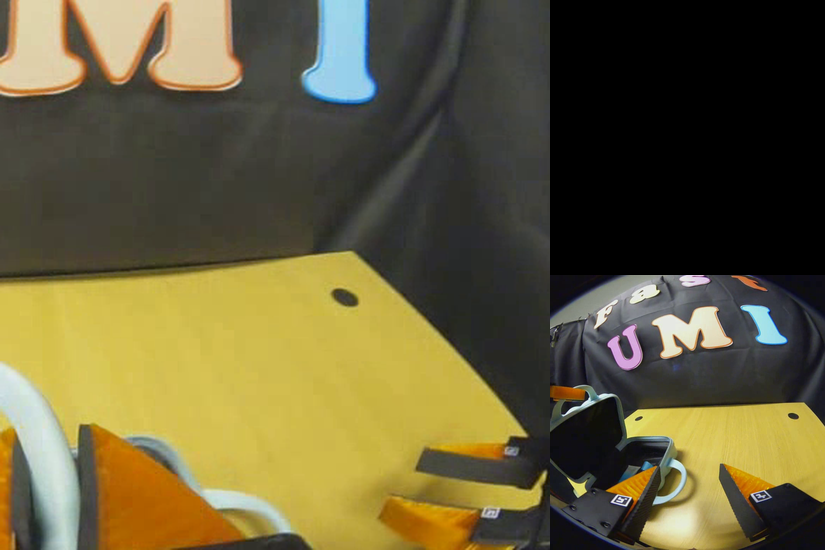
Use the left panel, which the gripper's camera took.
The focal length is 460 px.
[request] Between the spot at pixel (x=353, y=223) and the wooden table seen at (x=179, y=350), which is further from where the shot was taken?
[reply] the spot at pixel (x=353, y=223)
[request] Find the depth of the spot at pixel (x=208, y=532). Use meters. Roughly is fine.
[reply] 0.09 m
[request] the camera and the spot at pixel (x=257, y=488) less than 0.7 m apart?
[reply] yes
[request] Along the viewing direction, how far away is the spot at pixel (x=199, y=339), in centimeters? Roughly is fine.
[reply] 63 cm
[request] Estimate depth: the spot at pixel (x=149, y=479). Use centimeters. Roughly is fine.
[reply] 11 cm
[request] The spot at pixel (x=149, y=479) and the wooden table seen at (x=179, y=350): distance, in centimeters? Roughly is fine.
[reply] 50 cm
